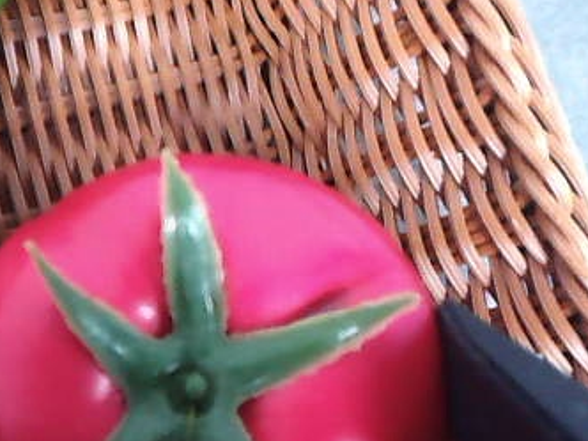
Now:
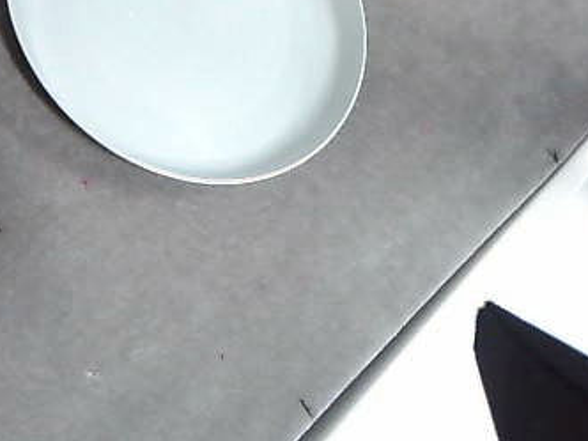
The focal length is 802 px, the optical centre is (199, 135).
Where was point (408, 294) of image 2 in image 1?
out of view
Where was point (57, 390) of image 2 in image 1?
out of view
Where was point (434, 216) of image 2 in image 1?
out of view
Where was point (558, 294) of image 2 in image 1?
out of view
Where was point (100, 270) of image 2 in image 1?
out of view
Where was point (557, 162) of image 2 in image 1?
out of view
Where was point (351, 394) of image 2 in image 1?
out of view
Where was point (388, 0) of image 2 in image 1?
out of view
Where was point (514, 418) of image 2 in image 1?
on the gripper
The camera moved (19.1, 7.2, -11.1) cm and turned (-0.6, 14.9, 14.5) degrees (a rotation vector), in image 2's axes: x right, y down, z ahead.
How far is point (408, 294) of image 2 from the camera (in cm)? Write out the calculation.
Same point in image 1: out of view, so can't triangulate
Depth: about 40.3 cm
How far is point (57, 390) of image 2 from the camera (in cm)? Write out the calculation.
Same point in image 1: out of view, so can't triangulate
Depth: about 32.5 cm
